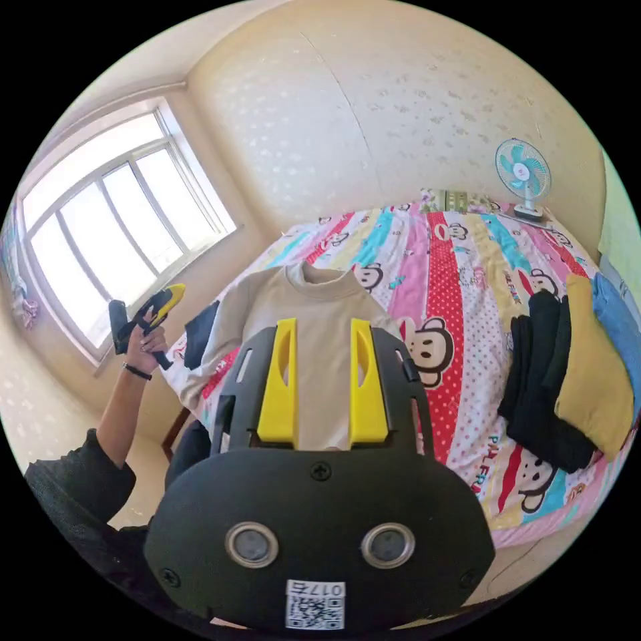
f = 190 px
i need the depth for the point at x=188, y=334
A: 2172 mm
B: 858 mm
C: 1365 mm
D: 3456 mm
B: 858 mm
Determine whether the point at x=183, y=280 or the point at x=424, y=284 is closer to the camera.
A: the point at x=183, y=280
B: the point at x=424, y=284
B: the point at x=424, y=284
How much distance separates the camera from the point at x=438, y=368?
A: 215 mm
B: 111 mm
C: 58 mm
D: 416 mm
D: 416 mm
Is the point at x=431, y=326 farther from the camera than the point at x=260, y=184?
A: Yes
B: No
B: No
